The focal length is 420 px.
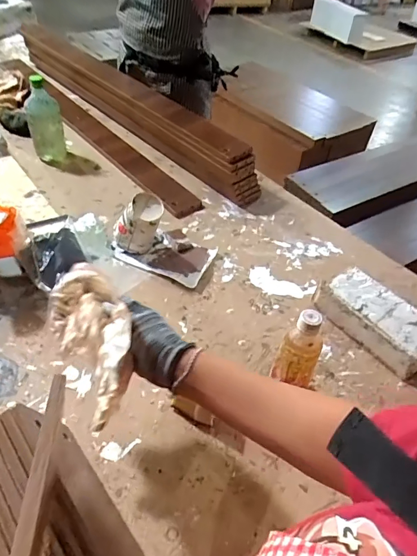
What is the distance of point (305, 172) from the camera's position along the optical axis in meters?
2.12

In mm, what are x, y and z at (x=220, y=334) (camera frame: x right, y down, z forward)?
(21, 102, 763)

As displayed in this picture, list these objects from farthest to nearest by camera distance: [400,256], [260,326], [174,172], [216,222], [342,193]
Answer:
[342,193], [400,256], [174,172], [216,222], [260,326]

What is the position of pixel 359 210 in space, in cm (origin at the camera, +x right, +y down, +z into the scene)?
(71.3, -31.8, 199.7)

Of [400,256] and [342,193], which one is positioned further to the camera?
[342,193]

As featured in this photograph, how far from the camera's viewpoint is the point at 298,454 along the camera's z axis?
1.380 feet

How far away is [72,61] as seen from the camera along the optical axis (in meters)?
1.35

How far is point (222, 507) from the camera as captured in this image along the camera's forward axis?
0.55m

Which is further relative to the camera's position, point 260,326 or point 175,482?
point 260,326

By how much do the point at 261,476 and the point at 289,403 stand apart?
8.04 inches

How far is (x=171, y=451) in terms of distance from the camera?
1.961 feet

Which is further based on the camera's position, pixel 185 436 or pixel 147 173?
pixel 147 173

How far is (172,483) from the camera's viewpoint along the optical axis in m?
0.57

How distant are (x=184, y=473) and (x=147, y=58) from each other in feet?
4.14

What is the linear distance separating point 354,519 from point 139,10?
1.49m

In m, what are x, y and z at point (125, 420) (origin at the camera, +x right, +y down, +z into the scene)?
(-0.123, 0.213, 0.631)

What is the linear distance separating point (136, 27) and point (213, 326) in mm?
1034

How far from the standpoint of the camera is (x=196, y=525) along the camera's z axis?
528 mm

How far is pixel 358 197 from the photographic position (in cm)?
221.5

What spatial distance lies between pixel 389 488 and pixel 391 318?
58.4cm

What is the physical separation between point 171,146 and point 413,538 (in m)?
1.11

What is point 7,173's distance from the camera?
0.96 metres

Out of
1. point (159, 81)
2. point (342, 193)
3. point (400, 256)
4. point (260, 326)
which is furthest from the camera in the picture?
point (342, 193)
